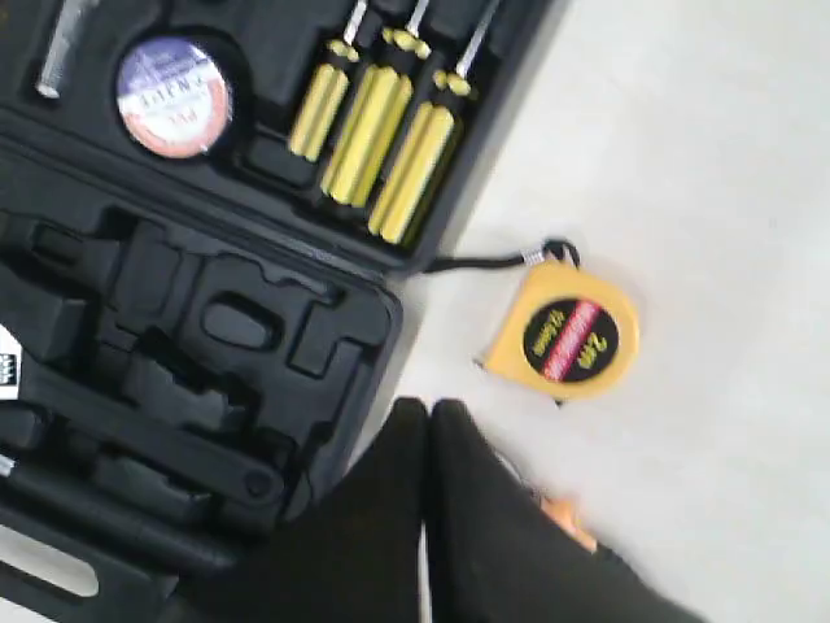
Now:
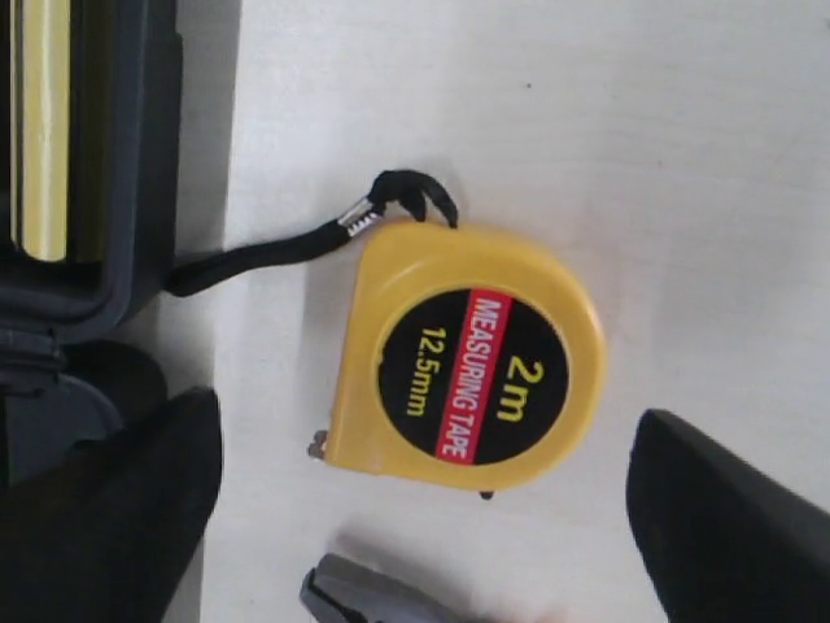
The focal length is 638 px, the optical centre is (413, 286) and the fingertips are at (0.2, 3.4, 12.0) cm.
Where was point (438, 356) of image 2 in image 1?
[557, 327]
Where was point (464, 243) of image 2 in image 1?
[582, 276]
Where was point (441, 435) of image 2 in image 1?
[547, 365]
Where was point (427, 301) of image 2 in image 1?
[558, 300]
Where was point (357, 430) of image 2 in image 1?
[506, 354]
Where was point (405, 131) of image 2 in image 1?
[561, 218]
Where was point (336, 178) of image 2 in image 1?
[522, 233]
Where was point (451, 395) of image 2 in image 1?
[558, 346]
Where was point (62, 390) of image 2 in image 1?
[375, 300]
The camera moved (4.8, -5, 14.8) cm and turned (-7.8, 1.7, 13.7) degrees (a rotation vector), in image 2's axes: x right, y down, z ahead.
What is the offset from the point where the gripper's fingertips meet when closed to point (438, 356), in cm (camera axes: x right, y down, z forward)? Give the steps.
Match in image 1: (557, 327)
Lens distortion: small
Corrected for the turn = (557, 327) rotated by (7.8, -1.7, -13.7) degrees = (533, 208)
Parallax in y = 208 - 356 = -148 px
Pixels from centre = 208 - 286 = -78 px
Depth = (focal length * move down - pixels from centre * move ahead) / parallax = (638 * (-5) - (-78) * 14.8) / (-148) = (-3190 - (-1154.4)) / (-148) = -2035.6 / (-148) = 13.8 cm
Right of the camera = (x - centre x) * depth / focal length = (438 - 413) * 13.8 / 638 = 0.5 cm
Down from the camera = (y - centre y) * depth / focal length = (356 - 286) * 13.8 / 638 = 1.5 cm
Offset = (right, down, depth) - fingertips = (0.5, 1.5, 13.8) - (0.2, 3.4, 12.0) = (0.3, -1.9, 1.8) cm
Is that point where the fingertips would close? no
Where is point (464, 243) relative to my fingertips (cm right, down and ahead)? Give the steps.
Match in image 1: (582, 276)
Lens distortion: small
Corrected for the turn = (582, 276) rotated by (7.8, -1.7, -13.7) degrees = (547, 152)
Parallax in y = 152 - 243 = -91 px
Pixels from centre = 152 - 286 = -134 px
Depth = (focal length * move down - pixels from centre * move ahead) / parallax = (638 * (-5) - (-134) * 14.8) / (-91) = (-3190 - (-1983.2)) / (-91) = -1206.8 / (-91) = 13.3 cm
Right of the camera = (x - centre x) * depth / focal length = (464 - 413) * 13.3 / 638 = 1.1 cm
Down from the camera = (y - centre y) * depth / focal length = (243 - 286) * 13.3 / 638 = -0.9 cm
Offset = (right, down, depth) - fingertips = (1.1, -0.9, 13.3) - (0.2, 3.4, 12.0) = (0.9, -4.3, 1.3) cm
Is that point where the fingertips would close? no
